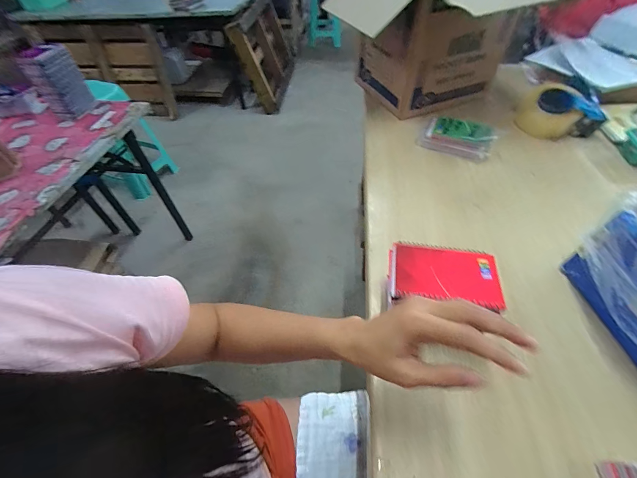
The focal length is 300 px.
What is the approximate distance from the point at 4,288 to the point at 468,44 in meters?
0.972

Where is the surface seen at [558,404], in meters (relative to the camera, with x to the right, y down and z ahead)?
(0.301, 0.208, 0.372)

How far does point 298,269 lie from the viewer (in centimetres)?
167.7

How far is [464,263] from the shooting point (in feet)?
1.284

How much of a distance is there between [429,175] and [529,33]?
1109 millimetres

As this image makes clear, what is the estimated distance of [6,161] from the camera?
95.3 centimetres

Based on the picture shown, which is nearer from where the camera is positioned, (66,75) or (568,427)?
(568,427)

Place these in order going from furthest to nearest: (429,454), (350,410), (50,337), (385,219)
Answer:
(385,219)
(350,410)
(429,454)
(50,337)

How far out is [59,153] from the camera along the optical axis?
1061 mm

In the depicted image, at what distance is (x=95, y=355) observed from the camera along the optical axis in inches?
7.39

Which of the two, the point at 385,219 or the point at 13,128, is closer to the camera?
the point at 385,219

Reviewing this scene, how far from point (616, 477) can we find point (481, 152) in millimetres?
605

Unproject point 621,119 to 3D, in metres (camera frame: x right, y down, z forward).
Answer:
(0.788, -0.312, 0.768)

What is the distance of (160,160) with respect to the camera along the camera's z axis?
8.168ft

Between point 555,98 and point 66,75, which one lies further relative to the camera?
point 66,75

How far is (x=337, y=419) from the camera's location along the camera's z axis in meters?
0.511

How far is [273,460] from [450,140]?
742 millimetres

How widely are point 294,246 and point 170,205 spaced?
2.466 ft

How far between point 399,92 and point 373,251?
50.8 centimetres

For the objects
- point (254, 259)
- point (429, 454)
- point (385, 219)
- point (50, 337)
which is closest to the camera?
point (50, 337)

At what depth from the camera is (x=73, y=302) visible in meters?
0.189

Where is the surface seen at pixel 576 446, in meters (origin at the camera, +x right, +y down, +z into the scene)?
(0.299, 0.241, 0.343)

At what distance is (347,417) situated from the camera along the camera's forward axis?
1.682 ft
